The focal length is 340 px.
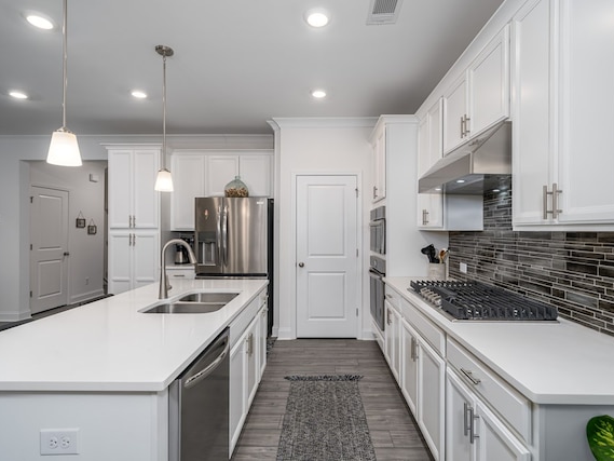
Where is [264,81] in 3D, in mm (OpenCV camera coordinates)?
(-378, -1348, 3049)

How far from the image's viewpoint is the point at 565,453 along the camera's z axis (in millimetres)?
939

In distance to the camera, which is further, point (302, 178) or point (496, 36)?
point (302, 178)

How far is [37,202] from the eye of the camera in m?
5.33

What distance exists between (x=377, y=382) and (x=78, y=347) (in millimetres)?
2311

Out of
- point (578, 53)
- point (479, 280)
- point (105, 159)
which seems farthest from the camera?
point (105, 159)

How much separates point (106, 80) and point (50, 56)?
1.49ft

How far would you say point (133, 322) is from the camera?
165cm

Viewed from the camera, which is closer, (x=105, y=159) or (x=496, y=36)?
(x=496, y=36)

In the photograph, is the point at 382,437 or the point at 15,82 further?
the point at 15,82

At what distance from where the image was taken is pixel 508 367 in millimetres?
1072

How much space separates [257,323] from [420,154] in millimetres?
2073

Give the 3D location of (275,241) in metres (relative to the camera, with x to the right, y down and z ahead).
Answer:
(-0.40, 0.14, 4.30)

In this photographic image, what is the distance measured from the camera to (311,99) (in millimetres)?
3438

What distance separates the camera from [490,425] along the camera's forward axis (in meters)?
1.17

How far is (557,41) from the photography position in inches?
49.8

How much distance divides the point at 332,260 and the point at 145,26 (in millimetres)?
2827

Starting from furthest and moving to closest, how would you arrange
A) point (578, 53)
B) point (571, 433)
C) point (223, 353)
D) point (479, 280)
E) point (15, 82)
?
point (15, 82) → point (479, 280) → point (223, 353) → point (578, 53) → point (571, 433)

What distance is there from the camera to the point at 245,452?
2002 mm

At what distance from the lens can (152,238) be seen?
167 inches

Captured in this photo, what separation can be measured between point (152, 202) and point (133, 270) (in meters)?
0.88

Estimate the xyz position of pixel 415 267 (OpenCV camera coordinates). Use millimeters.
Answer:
(1063, 357, 3228)

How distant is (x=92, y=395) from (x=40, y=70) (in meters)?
3.11
